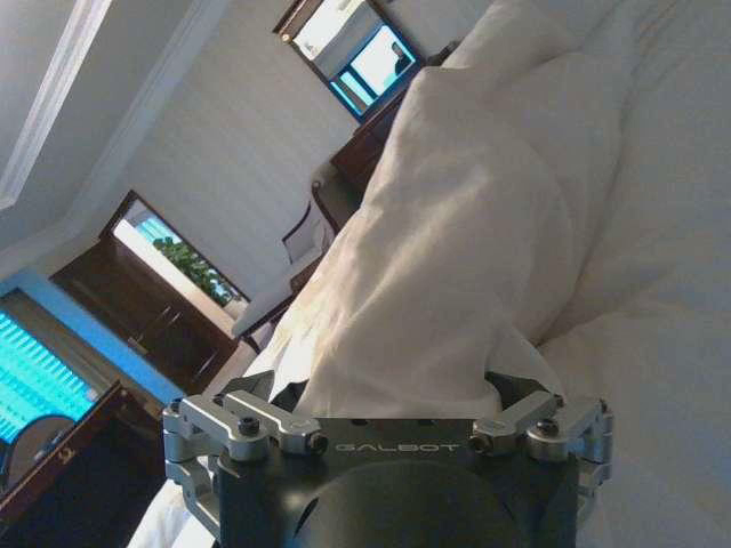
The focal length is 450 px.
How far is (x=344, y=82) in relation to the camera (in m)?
3.438

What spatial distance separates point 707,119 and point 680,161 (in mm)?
71

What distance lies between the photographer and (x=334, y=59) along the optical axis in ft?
11.057

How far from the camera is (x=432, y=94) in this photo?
1.015ft

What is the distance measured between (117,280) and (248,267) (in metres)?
1.517

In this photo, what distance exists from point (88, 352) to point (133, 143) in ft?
6.848

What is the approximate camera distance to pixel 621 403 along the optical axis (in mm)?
223

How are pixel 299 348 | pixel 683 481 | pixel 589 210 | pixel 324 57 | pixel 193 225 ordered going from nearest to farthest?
pixel 683 481
pixel 589 210
pixel 299 348
pixel 324 57
pixel 193 225

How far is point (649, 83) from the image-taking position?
45.7 centimetres

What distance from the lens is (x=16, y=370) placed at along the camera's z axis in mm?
3837

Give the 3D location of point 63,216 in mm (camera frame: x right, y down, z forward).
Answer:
(-3091, -631, 4626)

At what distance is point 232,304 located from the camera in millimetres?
5000

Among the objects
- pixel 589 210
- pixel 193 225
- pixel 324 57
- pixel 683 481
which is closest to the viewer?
pixel 683 481

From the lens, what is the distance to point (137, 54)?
336.1 cm

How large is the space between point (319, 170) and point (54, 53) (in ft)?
5.965

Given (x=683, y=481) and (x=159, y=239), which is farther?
(x=159, y=239)

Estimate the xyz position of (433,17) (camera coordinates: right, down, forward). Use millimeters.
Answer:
(507, -1804, 3094)

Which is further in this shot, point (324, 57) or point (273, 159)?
point (273, 159)

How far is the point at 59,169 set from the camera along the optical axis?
3.855 metres

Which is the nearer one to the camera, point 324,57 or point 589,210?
point 589,210

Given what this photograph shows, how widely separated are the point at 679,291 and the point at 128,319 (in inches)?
207.72

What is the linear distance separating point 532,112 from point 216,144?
405.8 cm

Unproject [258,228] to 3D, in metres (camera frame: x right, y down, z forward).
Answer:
(-0.986, -0.466, 4.354)
